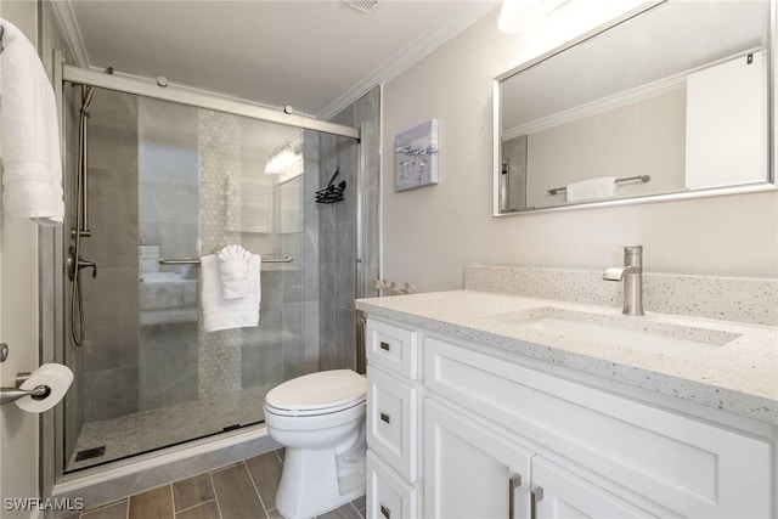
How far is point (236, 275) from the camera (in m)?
1.958
